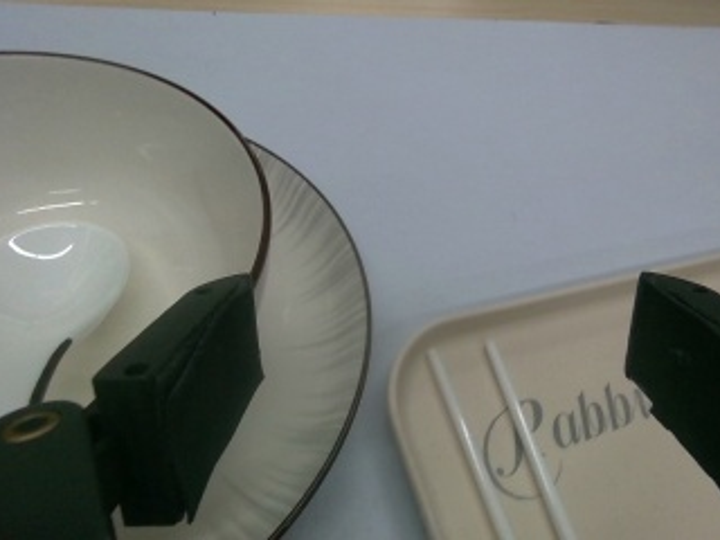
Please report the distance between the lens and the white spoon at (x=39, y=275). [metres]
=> That's 0.170 metres.
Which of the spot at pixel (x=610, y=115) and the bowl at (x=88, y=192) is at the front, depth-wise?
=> The bowl at (x=88, y=192).
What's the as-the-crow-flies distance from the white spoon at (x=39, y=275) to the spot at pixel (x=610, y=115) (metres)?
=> 0.323 metres or so.
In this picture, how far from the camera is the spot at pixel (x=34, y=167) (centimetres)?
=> The spot at pixel (x=34, y=167) sits about 15.6 centimetres away.
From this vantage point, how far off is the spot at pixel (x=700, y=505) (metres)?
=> Depth: 0.166 metres.
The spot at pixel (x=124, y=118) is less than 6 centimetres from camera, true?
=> No
